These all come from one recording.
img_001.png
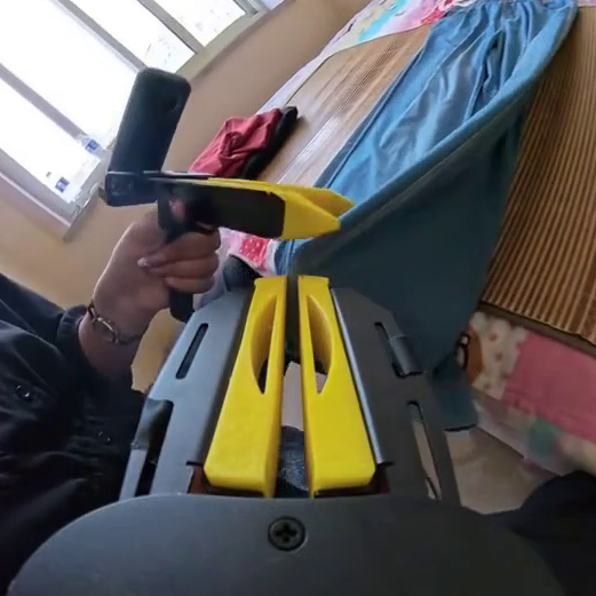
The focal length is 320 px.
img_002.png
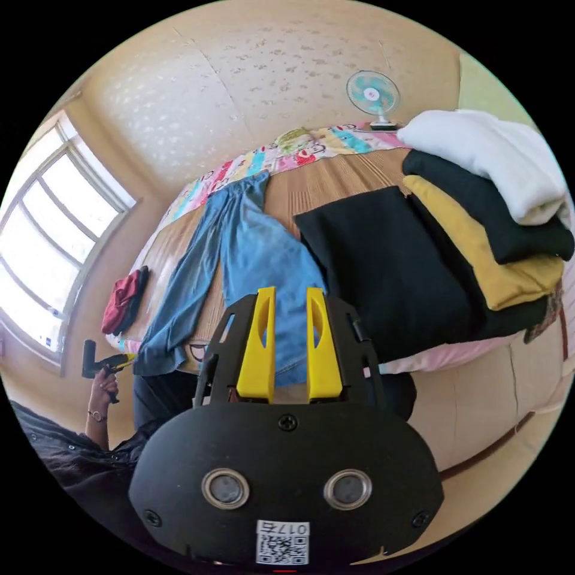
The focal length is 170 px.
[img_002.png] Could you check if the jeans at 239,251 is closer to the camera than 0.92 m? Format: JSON {"value": true}
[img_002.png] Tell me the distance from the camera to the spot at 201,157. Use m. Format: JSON {"value_m": 1.29}
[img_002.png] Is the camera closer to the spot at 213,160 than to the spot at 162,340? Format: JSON {"value": false}
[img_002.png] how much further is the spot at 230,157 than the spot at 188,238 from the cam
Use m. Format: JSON {"value_m": 0.57}
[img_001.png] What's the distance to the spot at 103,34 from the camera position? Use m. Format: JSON {"value_m": 1.29}
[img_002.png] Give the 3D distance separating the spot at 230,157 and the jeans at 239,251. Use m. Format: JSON {"value_m": 1.57}
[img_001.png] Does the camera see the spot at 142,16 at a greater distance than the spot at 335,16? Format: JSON {"value": false}
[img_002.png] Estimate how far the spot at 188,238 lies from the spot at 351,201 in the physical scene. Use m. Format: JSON {"value_m": 0.81}
